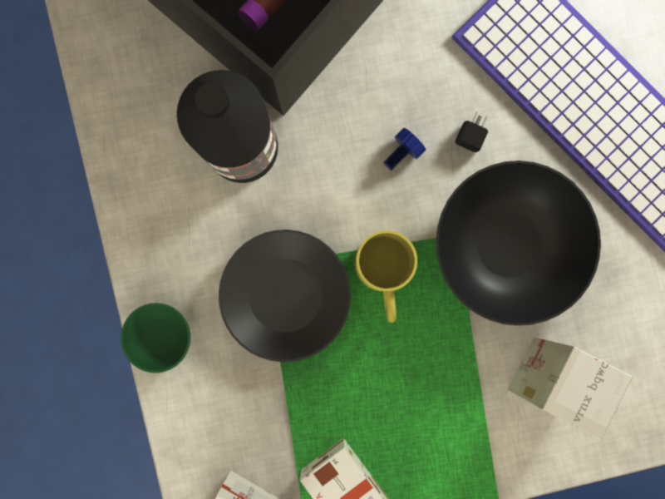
What distance separates the point at 560,130 from the bolt seen at 405,148?
Answer:
0.19 meters
Which of the plug seen at 472,135 and the bottle seen at 228,125 is at the front, depth-wise?
Answer:
the bottle
Depth of the point at 519,270 from the viewer?
Answer:
1.22 meters
